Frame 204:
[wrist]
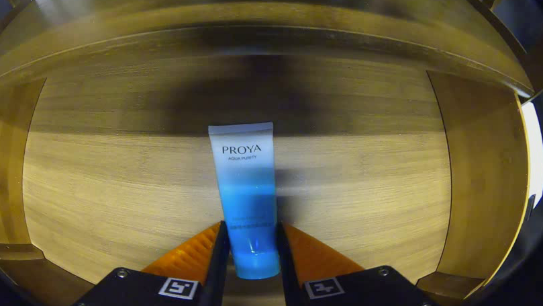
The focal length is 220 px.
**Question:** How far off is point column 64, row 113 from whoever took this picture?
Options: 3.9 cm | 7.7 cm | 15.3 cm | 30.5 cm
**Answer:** 15.3 cm

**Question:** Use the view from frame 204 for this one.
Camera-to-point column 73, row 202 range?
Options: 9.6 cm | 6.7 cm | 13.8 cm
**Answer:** 13.8 cm

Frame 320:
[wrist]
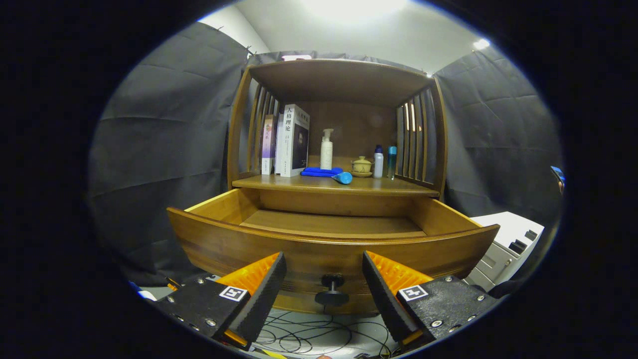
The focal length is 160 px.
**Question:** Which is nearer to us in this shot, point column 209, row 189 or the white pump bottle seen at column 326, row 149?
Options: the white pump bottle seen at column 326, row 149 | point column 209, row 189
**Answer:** the white pump bottle seen at column 326, row 149

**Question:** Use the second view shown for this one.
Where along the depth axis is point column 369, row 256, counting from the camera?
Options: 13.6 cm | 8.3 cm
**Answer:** 13.6 cm

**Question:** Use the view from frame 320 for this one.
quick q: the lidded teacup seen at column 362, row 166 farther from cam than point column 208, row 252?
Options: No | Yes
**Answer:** Yes

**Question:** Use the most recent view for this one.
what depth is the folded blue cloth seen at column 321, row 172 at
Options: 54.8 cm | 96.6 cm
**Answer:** 54.8 cm

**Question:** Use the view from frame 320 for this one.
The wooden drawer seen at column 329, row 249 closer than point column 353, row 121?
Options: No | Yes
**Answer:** Yes

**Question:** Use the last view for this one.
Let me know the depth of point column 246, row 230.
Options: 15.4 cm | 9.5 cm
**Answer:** 15.4 cm

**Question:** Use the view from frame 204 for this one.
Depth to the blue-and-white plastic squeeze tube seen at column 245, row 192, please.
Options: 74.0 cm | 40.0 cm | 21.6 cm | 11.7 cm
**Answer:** 11.7 cm

